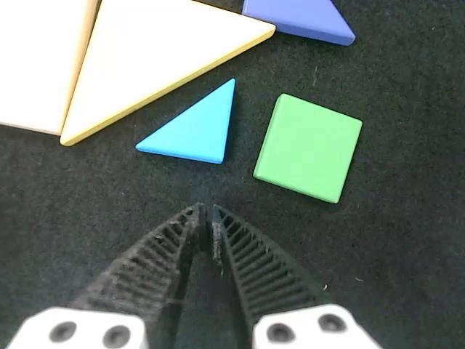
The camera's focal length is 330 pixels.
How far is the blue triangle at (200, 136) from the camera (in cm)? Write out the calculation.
Physical size ≈ 2.4 cm
Opposite edges: (183, 111), (219, 162)
Size in pixels = √((219 − 183)² + (162 − 111)²) = 62 px
Depth = focal length × physical size ÷ size in pixels = 330 × 2.4 ÷ 62 = 12.8 cm
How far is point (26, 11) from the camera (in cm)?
13.1
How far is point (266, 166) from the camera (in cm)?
12.9
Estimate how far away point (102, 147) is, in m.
0.13
